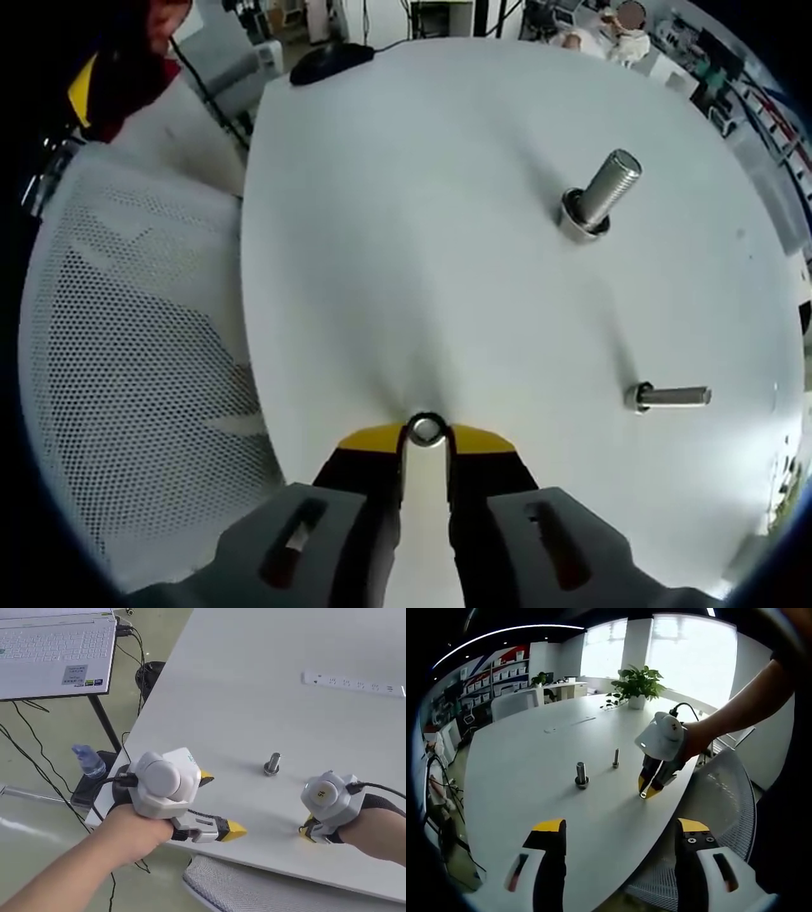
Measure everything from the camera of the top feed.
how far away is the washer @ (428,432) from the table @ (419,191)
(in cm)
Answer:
14.0 centimeters
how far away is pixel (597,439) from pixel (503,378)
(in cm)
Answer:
7.2 centimeters
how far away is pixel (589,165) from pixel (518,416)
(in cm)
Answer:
20.0 centimeters
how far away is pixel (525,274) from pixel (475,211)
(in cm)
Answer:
4.9 centimeters
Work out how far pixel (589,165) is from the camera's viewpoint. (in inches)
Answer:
6.4 inches
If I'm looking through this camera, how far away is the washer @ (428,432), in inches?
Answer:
4.8 inches
